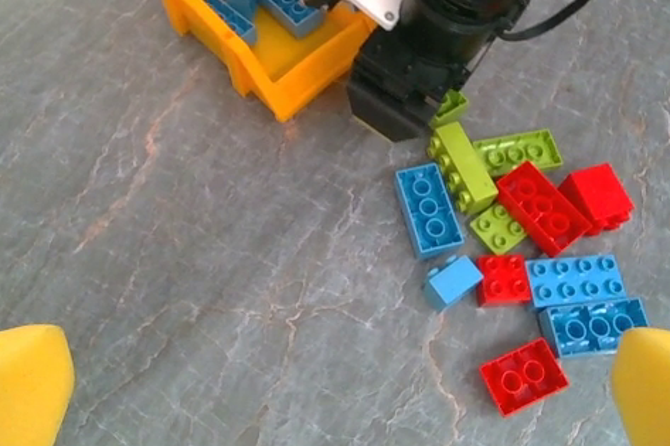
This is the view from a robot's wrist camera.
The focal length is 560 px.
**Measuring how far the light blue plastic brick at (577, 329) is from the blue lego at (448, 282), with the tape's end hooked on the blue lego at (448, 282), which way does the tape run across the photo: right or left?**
right

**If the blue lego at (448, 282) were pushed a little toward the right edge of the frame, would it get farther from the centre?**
yes

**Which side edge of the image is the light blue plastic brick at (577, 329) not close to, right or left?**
left

